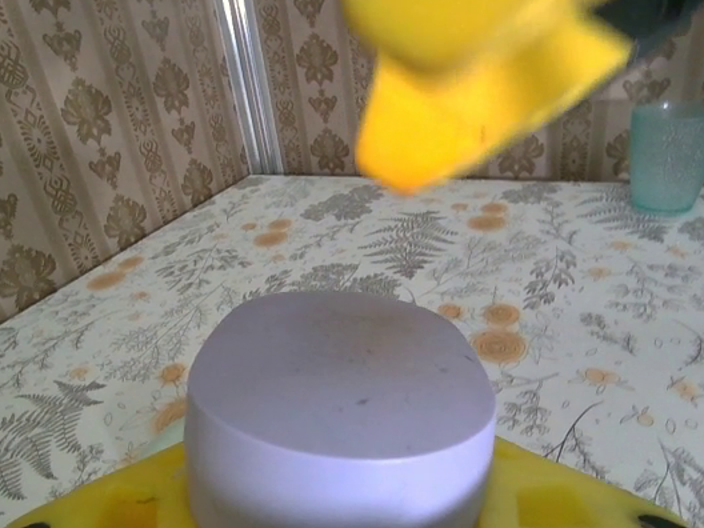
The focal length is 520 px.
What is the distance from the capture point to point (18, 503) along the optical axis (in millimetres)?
291

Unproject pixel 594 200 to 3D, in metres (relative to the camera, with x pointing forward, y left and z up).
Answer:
(0.578, -0.265, 0.069)

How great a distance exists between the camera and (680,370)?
33.1 centimetres

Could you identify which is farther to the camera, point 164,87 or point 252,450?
point 164,87

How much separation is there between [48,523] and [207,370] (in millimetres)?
26

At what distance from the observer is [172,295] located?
0.497 m

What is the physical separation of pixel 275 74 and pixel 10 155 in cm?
41.1

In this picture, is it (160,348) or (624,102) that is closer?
(160,348)

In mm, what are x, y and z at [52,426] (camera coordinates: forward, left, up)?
(347, 207, -112)

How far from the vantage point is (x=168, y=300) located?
0.490 meters

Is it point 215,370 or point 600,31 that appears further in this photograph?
point 600,31

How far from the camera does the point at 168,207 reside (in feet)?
2.289

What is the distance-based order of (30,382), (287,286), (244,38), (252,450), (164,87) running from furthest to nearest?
(244,38) → (164,87) → (287,286) → (30,382) → (252,450)

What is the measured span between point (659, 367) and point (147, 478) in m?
0.349

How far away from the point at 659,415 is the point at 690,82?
0.454m

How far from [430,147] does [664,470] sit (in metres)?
0.247

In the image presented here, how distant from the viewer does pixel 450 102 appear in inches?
4.47

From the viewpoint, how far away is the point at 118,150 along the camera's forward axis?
615mm

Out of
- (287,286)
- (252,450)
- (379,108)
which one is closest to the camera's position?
(252,450)

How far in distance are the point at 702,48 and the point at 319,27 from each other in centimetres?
46.4

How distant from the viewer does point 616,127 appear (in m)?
0.639

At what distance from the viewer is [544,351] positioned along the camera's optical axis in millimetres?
362

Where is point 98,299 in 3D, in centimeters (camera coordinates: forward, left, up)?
(51.0, 25.5, -3.5)
